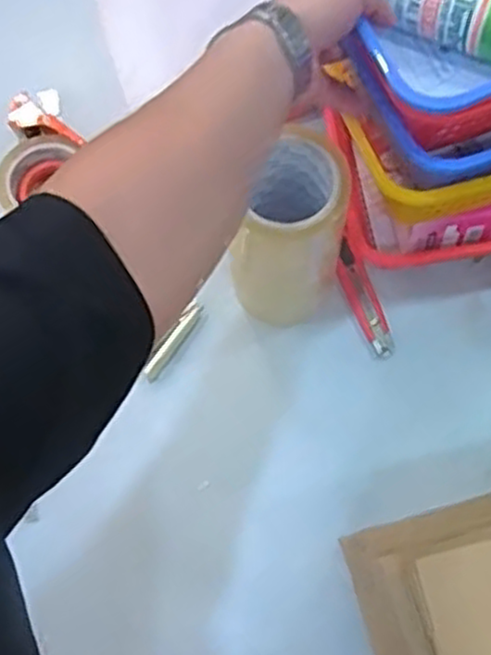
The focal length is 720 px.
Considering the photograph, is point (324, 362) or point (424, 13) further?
point (324, 362)

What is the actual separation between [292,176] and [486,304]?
25.1 cm

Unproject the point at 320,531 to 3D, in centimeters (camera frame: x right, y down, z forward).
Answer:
(7.1, 19.4, 67.2)

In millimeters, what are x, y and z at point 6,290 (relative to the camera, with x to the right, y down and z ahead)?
(-100, -15, 315)

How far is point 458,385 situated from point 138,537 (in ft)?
1.132

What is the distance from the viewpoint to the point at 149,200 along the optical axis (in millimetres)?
394

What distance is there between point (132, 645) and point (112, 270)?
42.6cm

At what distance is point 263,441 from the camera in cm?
71.0

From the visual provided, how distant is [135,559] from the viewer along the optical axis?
67.0 centimetres

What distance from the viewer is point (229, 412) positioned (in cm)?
71.9

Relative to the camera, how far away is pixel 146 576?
66.4 cm

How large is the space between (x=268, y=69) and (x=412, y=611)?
1.248ft

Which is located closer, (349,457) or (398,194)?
(398,194)

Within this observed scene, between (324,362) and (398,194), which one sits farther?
(324,362)

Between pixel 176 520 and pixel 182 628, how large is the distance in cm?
9.9

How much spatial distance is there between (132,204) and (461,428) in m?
0.439

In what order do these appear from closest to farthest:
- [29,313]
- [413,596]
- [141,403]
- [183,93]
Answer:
1. [29,313]
2. [183,93]
3. [413,596]
4. [141,403]

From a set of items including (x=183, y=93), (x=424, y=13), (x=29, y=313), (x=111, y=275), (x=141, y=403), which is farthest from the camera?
(x=141, y=403)

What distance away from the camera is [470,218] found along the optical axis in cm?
68.1

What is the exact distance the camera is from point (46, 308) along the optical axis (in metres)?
0.321

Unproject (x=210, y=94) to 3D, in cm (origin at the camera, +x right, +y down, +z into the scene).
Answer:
(-2.0, -13.7, 44.6)

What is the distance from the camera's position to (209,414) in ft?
2.354

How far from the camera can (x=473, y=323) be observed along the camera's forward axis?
73.2cm
